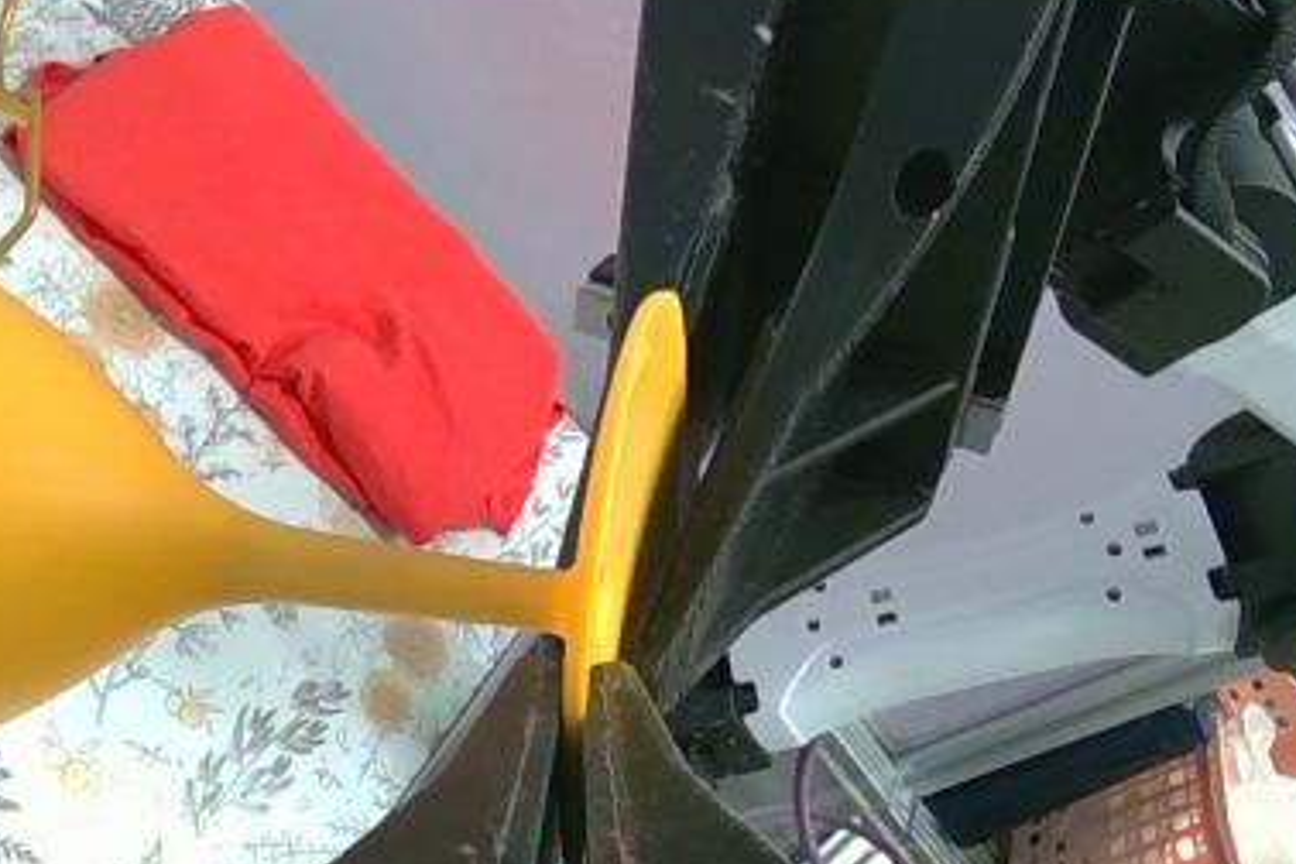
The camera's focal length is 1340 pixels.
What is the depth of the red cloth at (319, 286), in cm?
67.4
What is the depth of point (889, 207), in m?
0.177
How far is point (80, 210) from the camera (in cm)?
59.5
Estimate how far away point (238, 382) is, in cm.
63.4
